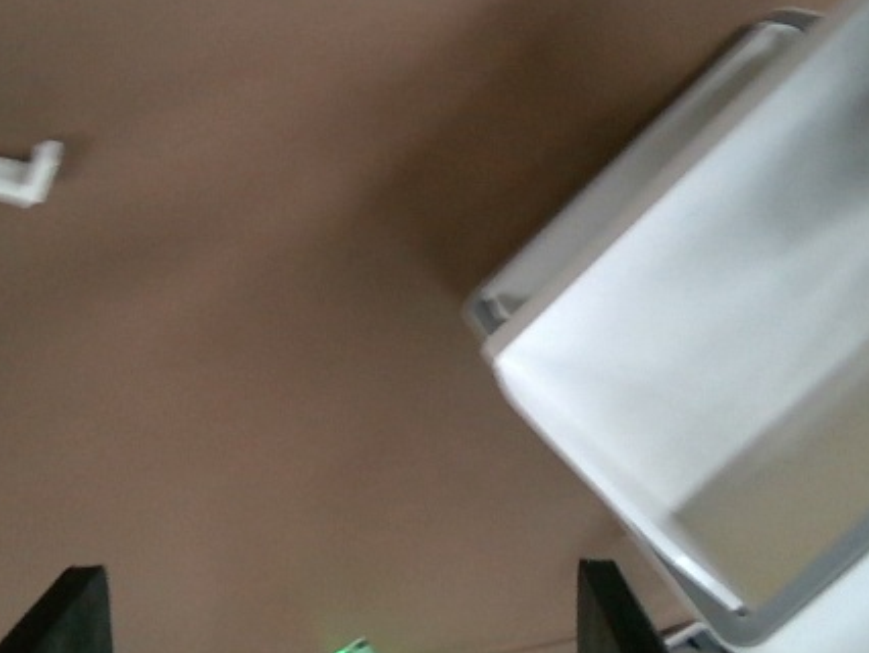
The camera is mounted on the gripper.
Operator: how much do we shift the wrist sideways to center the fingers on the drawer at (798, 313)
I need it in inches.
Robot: right by 7.6 inches
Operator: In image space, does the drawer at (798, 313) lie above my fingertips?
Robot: yes
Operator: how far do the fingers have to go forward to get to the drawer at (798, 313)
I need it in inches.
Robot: 7.9 inches
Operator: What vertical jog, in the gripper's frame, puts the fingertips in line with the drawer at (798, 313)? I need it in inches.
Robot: up by 1.1 inches
